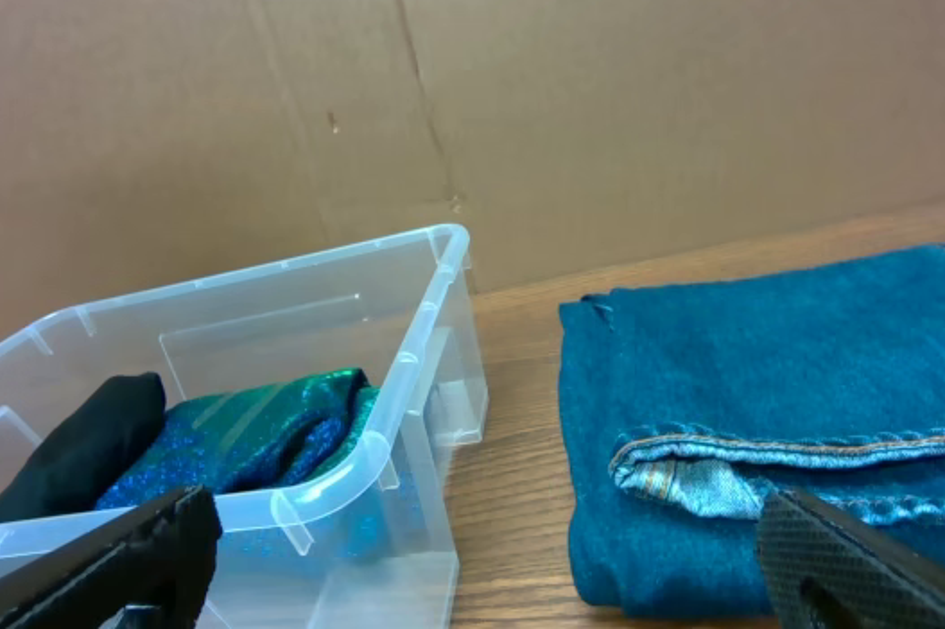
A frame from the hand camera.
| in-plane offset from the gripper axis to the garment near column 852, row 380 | Right: 19cm, down: 9cm |
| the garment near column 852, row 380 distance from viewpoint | 30cm |
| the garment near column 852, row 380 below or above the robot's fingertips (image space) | Above |
